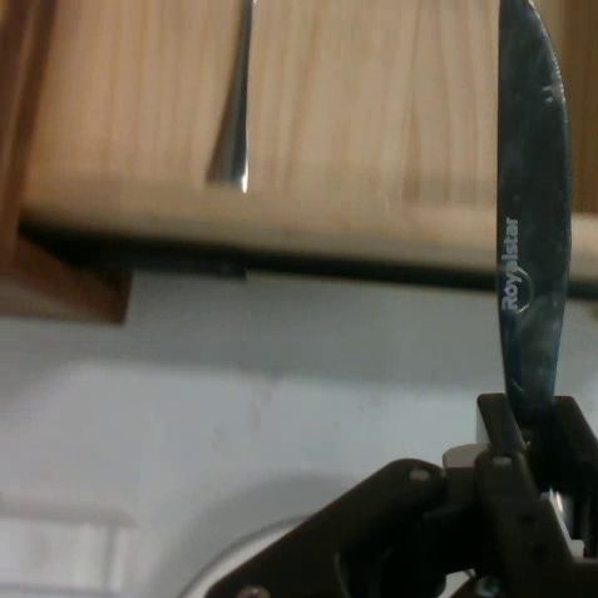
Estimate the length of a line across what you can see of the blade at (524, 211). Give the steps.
Actual size ~ 1.6 cm
Opposite edges: (498, 211), (570, 212)
Size in the image = sqrt((570 - 498)**2 + (212 - 211)**2) = 72 px
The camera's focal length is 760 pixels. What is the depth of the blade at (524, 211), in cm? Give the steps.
Distance from the camera = focal length * actual size / size in the image = 760 * 1.6 / 72 = 16.9 cm
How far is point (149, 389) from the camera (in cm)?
38.7
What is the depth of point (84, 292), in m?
0.343
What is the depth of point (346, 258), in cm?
30.5
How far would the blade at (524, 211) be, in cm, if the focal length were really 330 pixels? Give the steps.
Distance from the camera = focal length * actual size / size in the image = 330 * 1.6 / 72 = 7.3 cm
